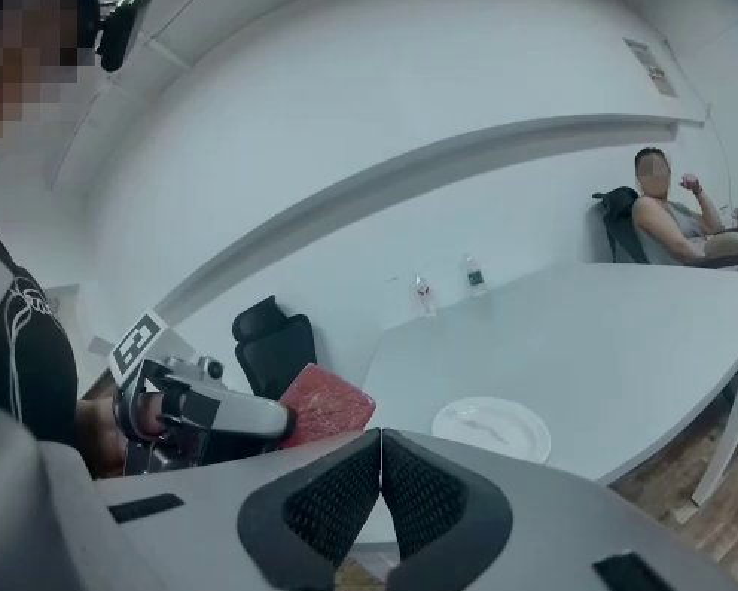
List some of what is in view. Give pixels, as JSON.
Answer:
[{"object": "seated person", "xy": [674, 215]}, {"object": "walls", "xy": [399, 110]}]

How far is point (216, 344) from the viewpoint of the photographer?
4.239ft

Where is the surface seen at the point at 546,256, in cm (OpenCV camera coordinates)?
(91.4, -22.7, 97.7)

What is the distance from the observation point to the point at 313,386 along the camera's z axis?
13.8 centimetres

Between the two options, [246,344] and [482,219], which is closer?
[482,219]

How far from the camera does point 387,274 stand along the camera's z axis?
1.103 meters

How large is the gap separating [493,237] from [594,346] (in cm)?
83.7

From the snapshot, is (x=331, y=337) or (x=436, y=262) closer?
(x=436, y=262)

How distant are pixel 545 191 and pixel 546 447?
4.218 ft

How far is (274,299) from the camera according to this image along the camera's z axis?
1.116m

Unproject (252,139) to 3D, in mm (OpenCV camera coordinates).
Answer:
(-598, -810, 995)

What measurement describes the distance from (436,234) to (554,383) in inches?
35.17

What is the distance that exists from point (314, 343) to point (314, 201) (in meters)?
0.687

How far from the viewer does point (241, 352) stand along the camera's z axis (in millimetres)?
1178

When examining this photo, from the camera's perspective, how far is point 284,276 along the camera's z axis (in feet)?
3.864

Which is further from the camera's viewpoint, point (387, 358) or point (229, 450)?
point (387, 358)

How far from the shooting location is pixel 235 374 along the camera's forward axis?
1.293 meters

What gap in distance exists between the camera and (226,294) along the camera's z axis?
4.067 feet
